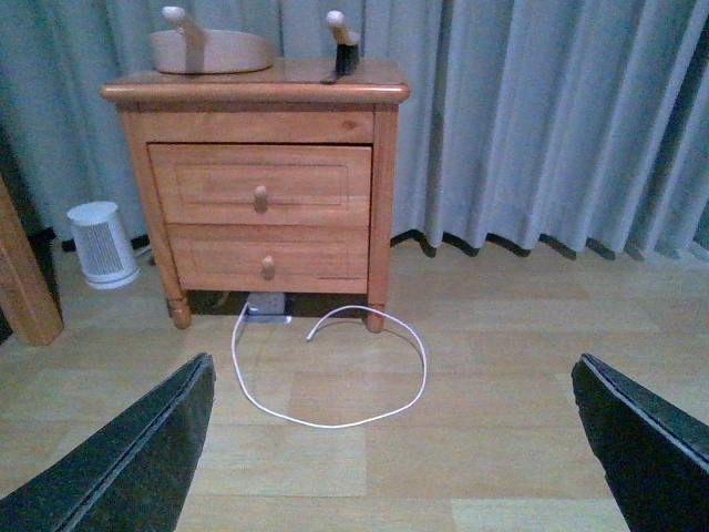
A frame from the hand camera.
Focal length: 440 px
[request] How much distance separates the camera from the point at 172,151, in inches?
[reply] Approx. 29.3 in.
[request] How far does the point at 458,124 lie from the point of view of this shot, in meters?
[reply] Approx. 0.990 m.
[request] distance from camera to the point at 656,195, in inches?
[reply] Approx. 40.2 in.
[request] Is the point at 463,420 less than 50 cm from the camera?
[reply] Nope.
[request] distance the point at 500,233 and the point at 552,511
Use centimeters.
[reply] Approx. 66.4 cm.
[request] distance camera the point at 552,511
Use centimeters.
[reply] Approx. 61.5 cm.
